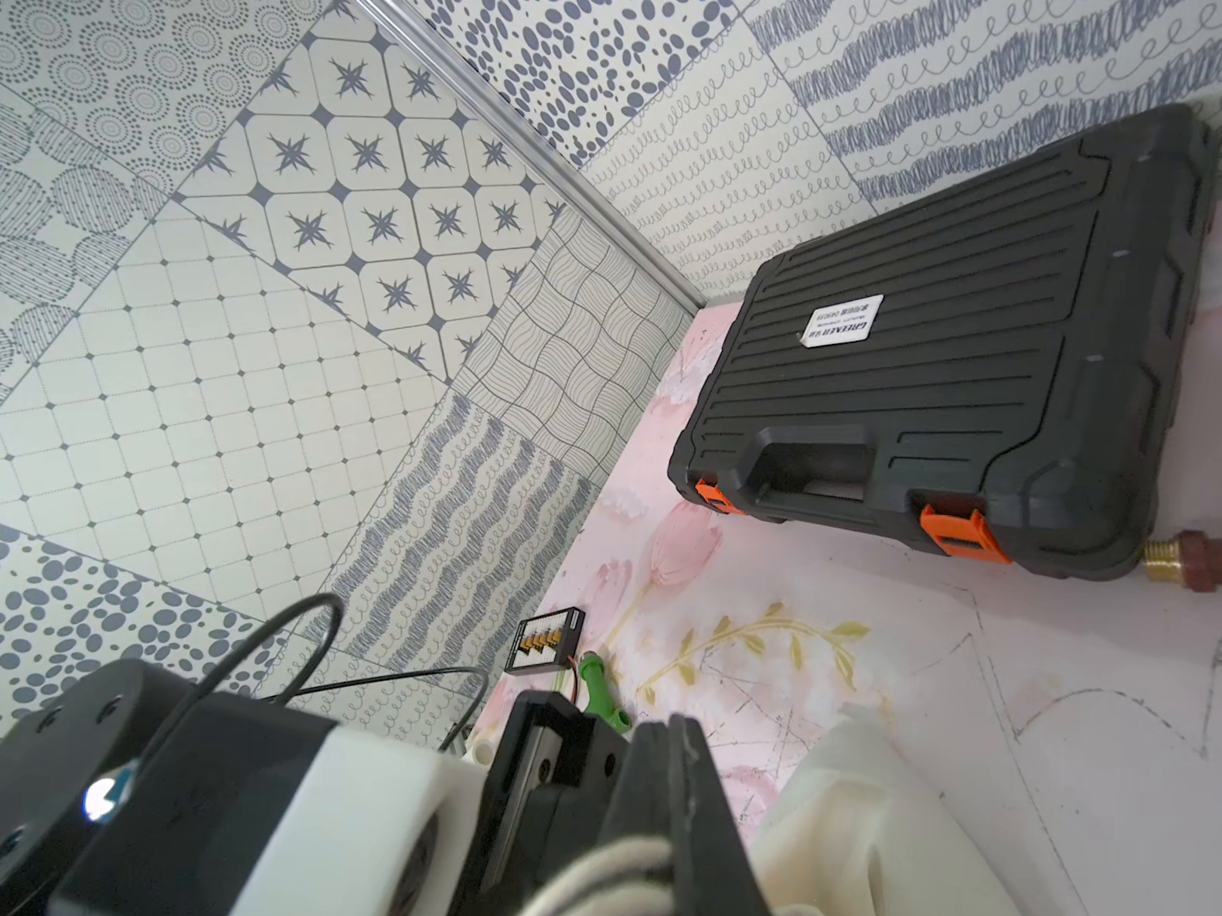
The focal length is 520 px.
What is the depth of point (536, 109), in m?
0.69
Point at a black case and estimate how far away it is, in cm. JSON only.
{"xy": [995, 407], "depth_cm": 29.6}
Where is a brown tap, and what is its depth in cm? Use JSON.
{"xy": [1186, 558], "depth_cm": 24.4}
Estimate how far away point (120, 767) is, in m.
0.12
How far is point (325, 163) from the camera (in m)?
0.64
